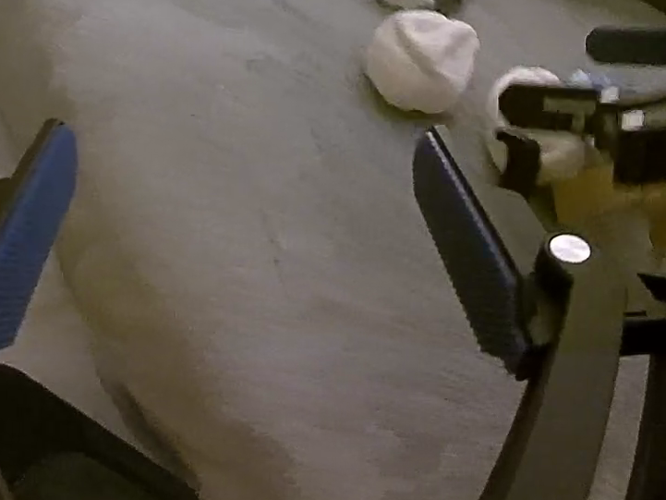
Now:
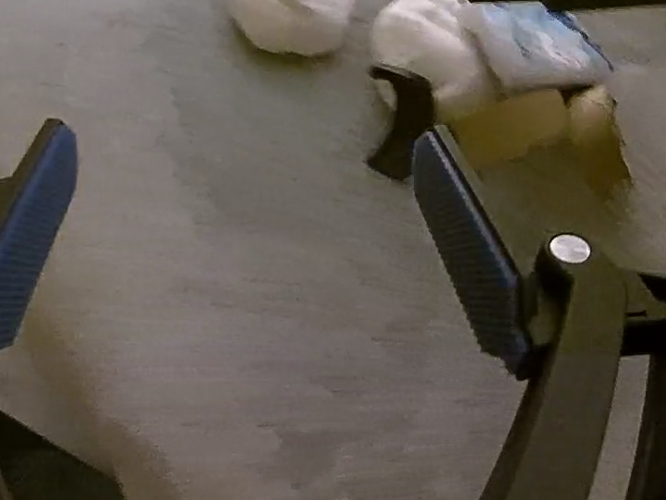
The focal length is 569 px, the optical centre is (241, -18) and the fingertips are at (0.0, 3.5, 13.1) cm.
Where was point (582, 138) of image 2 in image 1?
[652, 203]
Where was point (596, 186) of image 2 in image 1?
[655, 243]
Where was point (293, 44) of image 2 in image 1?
[420, 104]
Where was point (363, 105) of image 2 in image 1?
[474, 162]
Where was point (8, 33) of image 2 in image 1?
[149, 63]
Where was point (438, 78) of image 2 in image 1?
[546, 143]
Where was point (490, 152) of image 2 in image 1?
[576, 209]
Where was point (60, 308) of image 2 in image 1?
[197, 318]
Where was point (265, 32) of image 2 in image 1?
[399, 92]
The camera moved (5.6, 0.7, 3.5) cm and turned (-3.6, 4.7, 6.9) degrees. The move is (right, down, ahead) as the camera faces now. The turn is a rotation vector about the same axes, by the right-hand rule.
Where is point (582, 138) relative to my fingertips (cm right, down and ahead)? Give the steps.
In image 1: (652, 203)
Lens distortion: too large to triangulate
Depth ≈ 20.2 cm
Right of the camera ≈ 14.4 cm
Down from the camera ≈ 6.6 cm
From the fingertips = (right, down, depth) − fingertips = (14.4, 6.6, 20.2) − (0.0, 3.5, 13.1) = (14.4, 3.1, 7.1) cm
Between the fingers? no
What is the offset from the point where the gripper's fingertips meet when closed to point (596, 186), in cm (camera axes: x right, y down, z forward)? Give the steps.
In image 1: (655, 243)
Lens distortion: too large to triangulate
Depth ≈ 20.3 cm
Right of the camera ≈ 15.6 cm
Down from the camera ≈ 9.0 cm
From the fingertips = (right, down, depth) − fingertips = (15.6, 9.0, 20.3) − (0.0, 3.5, 13.1) = (15.6, 5.5, 7.2) cm
Between the fingers? no
